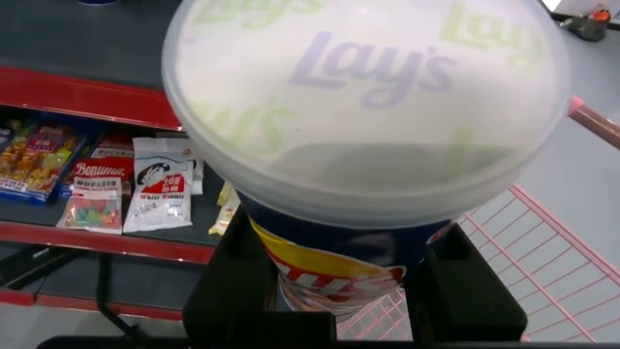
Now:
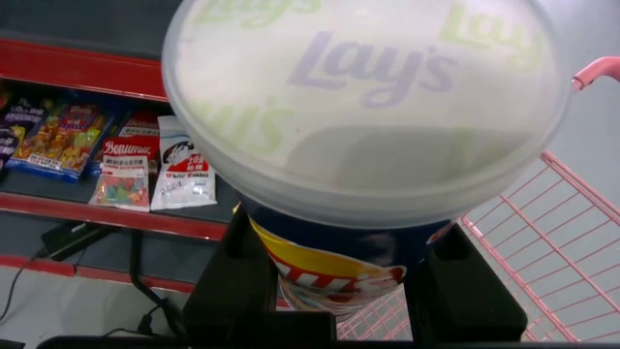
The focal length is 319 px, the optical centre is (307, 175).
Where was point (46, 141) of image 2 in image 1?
[11, 162]
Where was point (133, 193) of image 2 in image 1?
[105, 215]
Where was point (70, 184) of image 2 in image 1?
[36, 207]
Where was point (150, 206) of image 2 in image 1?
[123, 229]
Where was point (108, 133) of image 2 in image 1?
[79, 154]
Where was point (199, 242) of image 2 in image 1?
[172, 265]
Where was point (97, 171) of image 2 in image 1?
[66, 193]
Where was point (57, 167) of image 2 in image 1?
[23, 189]
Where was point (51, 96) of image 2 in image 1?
[19, 117]
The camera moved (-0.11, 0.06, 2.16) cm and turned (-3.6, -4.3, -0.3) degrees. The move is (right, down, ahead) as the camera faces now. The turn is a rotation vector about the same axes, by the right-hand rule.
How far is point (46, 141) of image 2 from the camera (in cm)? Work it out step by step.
In image 1: (11, 162)
Lens distortion: small
With the camera's turn undone = (11, 162) rotated by (3.6, 4.3, 0.3) degrees = (52, 142)
Disparity in x = 52 − 46 = 6 px, too small to triangulate
Estimated depth ≈ 71.7 cm
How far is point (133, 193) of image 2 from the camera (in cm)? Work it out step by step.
In image 1: (105, 215)
Lens distortion: small
With the camera's turn undone = (105, 215) rotated by (3.6, 4.3, 0.3) degrees = (138, 193)
Disparity in x = 138 − 133 = 5 px, too small to triangulate
Estimated depth ≈ 68.4 cm
